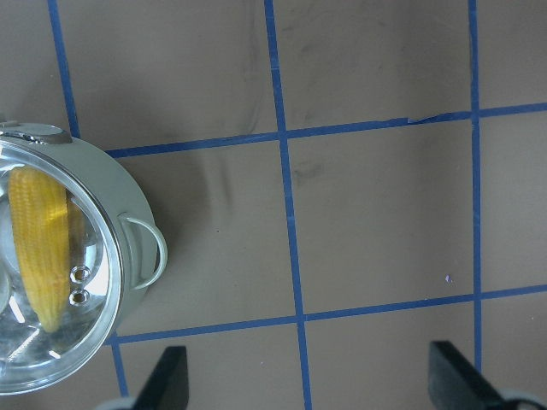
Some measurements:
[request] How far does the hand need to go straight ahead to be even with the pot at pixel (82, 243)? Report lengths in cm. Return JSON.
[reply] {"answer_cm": 27.3}
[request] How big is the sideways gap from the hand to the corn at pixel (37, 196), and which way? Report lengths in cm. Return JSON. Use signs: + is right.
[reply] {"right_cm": -24.5}
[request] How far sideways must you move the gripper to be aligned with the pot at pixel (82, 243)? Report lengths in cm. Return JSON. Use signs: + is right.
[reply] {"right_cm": -22.4}
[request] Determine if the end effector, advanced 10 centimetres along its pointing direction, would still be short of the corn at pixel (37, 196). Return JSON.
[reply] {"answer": true}
